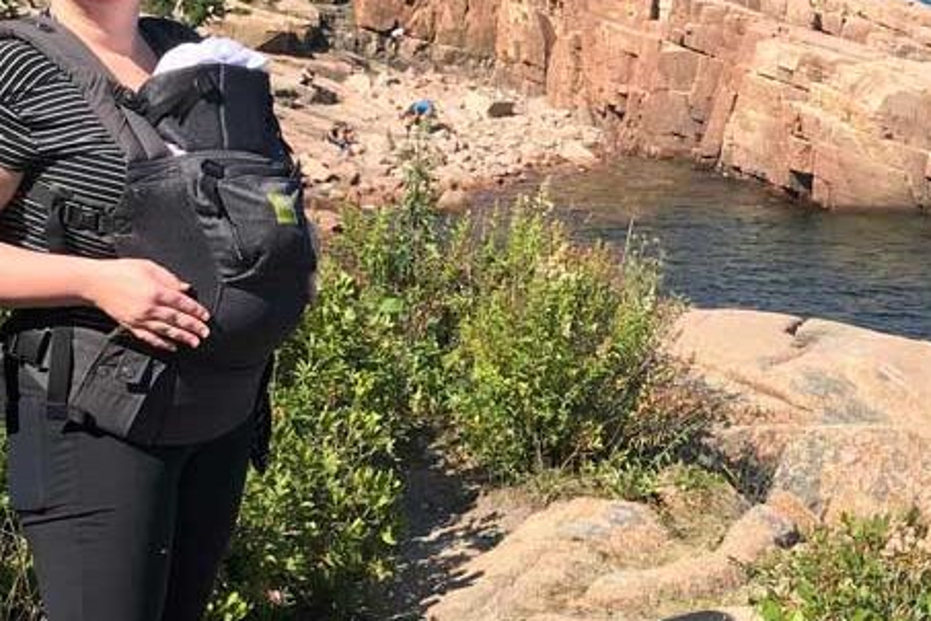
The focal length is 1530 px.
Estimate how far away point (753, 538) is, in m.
6.551
